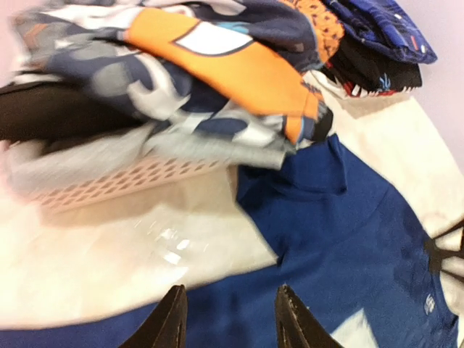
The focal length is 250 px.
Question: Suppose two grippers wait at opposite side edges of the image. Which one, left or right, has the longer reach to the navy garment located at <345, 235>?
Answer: Left.

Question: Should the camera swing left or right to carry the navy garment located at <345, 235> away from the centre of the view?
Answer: Left.

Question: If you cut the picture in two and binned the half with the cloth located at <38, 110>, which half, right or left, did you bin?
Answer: Left.

